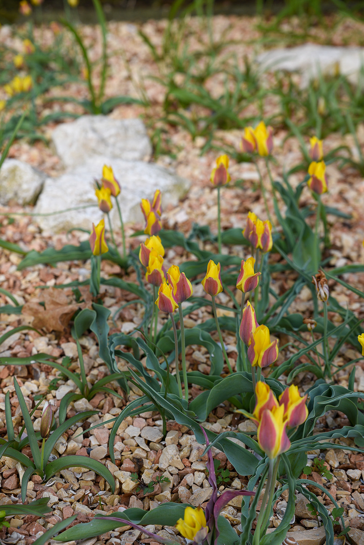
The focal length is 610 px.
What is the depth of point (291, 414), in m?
0.542
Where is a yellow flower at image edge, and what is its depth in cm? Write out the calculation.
Pixel: (192, 523)
Endpoints: (183, 536), (201, 508)
Size in pixels = √((201 - 183)² + (536 - 508)²) = 33 px
True size ≈ 3.1 cm
Distance from the camera = focal length · true size / size in pixels = 610 · 3.1 / 33 = 57.3 cm
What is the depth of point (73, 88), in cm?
176.8
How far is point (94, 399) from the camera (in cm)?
83.8
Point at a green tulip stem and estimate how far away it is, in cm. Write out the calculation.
Pixel: (183, 353)
Endpoints: (180, 305), (187, 400)
Size in pixels = √((187 - 180)² + (400 - 305)²) = 95 px
True size ≈ 11.1 cm
Distance from the camera = focal length · true size / size in pixels = 610 · 11.1 / 95 = 71.3 cm
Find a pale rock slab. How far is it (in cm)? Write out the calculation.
Pixel: (85, 197)
Endpoints: (34, 208), (183, 178)
Size in pixels = √((183 - 34)² + (208 - 178)²) = 152 px
True size ≈ 31.7 cm
Distance from the camera = focal length · true size / size in pixels = 610 · 31.7 / 152 = 127.2 cm
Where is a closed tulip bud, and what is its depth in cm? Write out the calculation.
Pixel: (273, 432)
Endpoints: (273, 407), (273, 459)
Size in pixels = 459 - 407 = 52 px
True size ≈ 4.5 cm
Distance from the camera = focal length · true size / size in pixels = 610 · 4.5 / 52 = 52.8 cm
